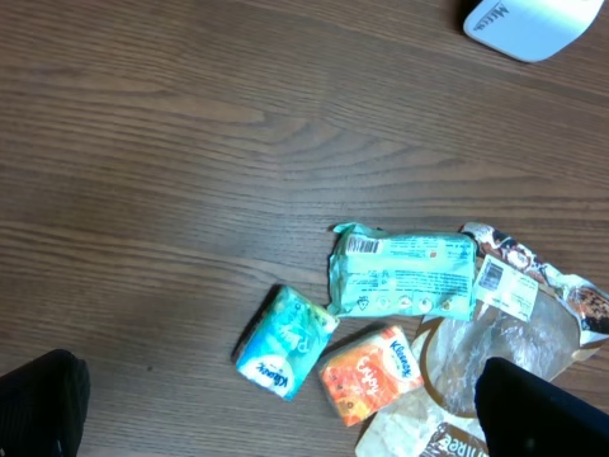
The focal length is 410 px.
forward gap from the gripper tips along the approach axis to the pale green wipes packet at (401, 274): 21.1 cm.
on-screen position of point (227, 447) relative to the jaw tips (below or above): Below.
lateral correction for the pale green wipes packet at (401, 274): Right.
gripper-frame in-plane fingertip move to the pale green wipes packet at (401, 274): 9.9 cm right and 10.6 cm down.
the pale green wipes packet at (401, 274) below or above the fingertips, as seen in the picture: Above.
